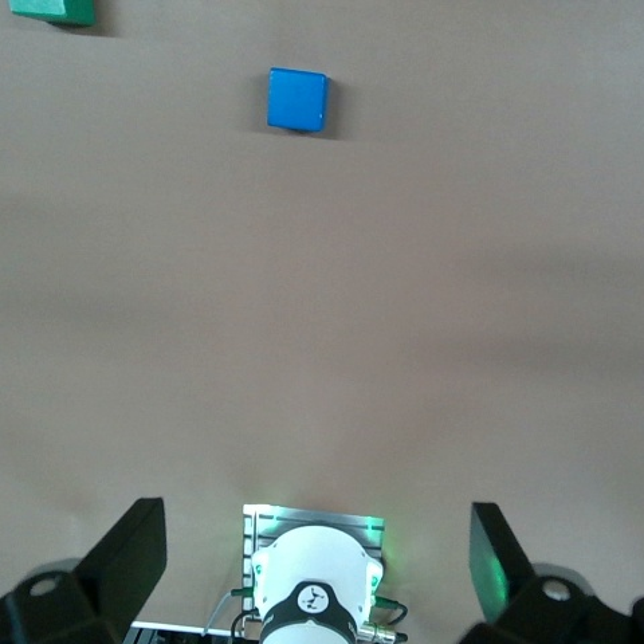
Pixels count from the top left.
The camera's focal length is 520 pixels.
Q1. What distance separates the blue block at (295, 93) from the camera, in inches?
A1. 18.5 in

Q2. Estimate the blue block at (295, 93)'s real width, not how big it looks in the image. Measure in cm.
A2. 5.4 cm

